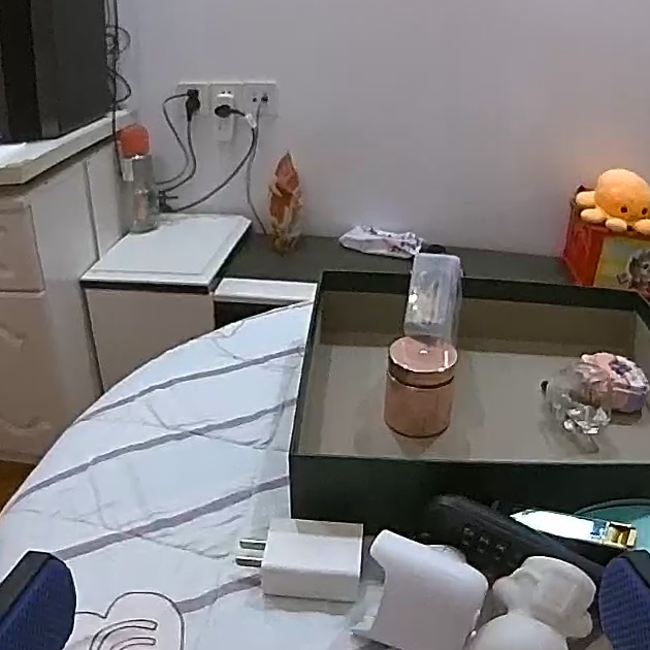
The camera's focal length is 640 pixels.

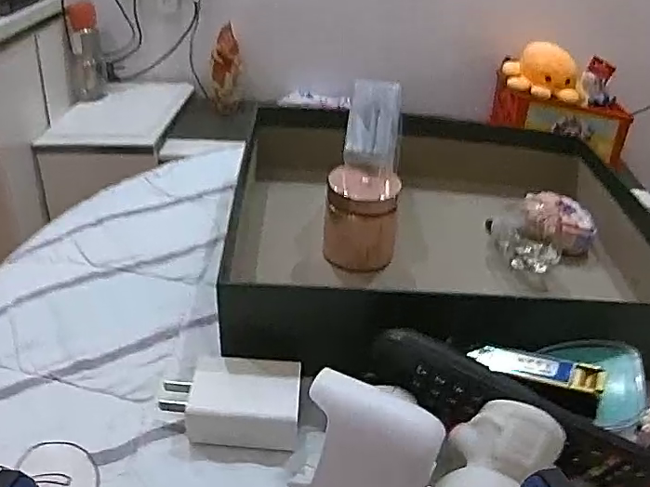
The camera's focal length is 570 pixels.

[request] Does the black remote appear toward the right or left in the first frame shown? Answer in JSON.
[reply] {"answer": "right"}
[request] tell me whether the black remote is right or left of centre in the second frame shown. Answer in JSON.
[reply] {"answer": "right"}
